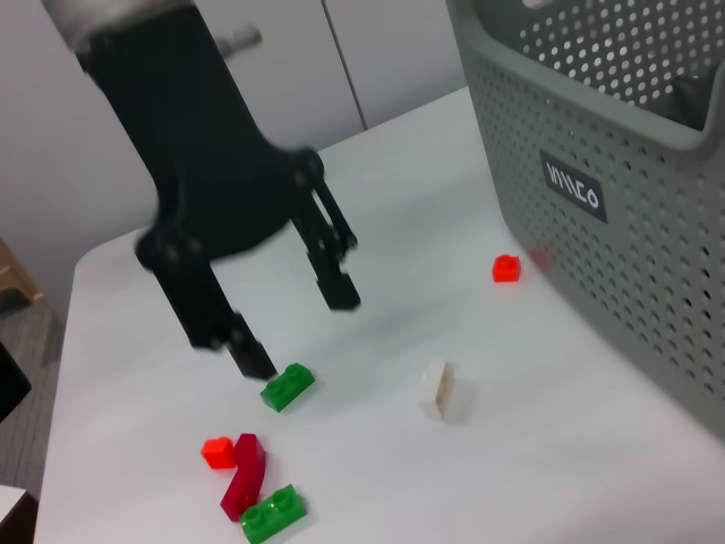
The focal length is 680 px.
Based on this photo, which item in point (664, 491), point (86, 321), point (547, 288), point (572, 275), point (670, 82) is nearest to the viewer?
point (664, 491)

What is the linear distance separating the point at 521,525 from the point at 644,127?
179 millimetres

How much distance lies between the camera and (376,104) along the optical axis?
2.373ft

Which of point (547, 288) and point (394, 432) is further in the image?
point (547, 288)

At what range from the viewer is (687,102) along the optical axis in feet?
1.588

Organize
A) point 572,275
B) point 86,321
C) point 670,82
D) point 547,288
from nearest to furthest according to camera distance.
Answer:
point 572,275 < point 547,288 < point 670,82 < point 86,321

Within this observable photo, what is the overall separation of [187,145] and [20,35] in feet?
1.324

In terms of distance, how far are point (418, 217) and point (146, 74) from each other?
29.3cm

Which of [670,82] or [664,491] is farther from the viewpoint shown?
[670,82]

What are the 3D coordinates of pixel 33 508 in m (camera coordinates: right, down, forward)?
(-0.369, 0.256, 0.761)

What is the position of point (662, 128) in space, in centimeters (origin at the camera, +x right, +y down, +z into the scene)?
(9.8, -4.9, 23.1)

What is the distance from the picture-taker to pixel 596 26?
46.3cm

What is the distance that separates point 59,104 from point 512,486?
1.771 ft

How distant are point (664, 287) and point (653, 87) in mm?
266

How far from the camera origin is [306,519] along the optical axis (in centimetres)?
34.9

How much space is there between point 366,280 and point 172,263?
0.203m

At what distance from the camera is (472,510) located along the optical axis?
0.322 m

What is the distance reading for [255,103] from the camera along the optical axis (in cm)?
68.8

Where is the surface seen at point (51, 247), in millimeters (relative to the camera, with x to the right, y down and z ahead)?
(-326, -29, 711)

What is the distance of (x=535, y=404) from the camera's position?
35.9 centimetres

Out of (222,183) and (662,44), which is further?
(662,44)

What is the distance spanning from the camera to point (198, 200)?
12.28 inches

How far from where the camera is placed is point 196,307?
34.0 centimetres
